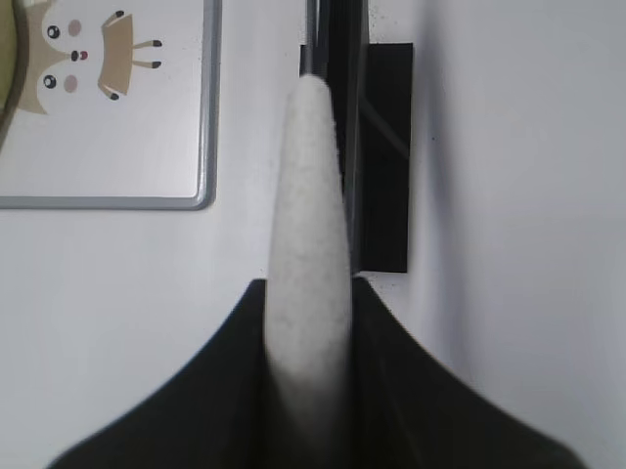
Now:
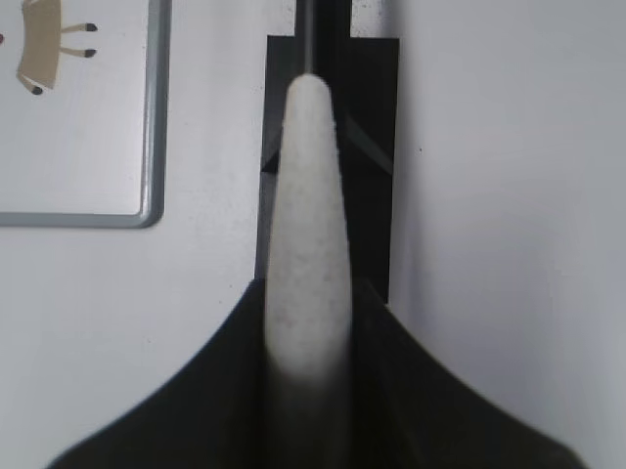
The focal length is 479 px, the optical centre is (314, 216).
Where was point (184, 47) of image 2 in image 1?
[232, 57]
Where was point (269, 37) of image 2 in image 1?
[303, 46]
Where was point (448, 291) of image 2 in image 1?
[461, 260]
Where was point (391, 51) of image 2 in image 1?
[407, 53]
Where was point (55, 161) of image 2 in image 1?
[127, 154]
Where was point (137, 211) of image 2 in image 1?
[194, 194]
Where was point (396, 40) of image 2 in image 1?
[410, 44]
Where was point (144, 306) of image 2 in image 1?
[198, 274]
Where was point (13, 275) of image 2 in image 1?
[91, 248]
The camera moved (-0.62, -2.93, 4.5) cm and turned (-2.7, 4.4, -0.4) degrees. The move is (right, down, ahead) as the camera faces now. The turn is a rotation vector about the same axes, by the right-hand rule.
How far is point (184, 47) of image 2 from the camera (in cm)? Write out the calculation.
In image 1: (232, 57)
Lens distortion: small
With the camera's turn undone = (232, 57) rotated by (2.7, -4.4, 0.4) degrees = (193, 28)
Shift in y = 28 - 47 = -19 px
Pixels from centre = 28 - 216 = -188 px
Depth = (focal length * move down - pixels from centre * move ahead) / shift = (479 * (-2.93) - (-188) * 4.5) / (-19) = (-1403.47 - (-846)) / (-19) = -557.47 / (-19) = 29.3 cm
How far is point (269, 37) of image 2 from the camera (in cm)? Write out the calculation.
In image 1: (303, 46)
Lens distortion: small
With the camera's turn undone = (303, 46) rotated by (2.7, -4.4, 0.4) degrees = (267, 19)
Shift in y = 19 - 37 = -18 px
Pixels from centre = 19 - 216 = -197 px
Depth = (focal length * move down - pixels from centre * move ahead) / shift = (479 * (-2.93) - (-197) * 4.5) / (-18) = (-1403.47 - (-886.5)) / (-18) = -516.97 / (-18) = 28.7 cm
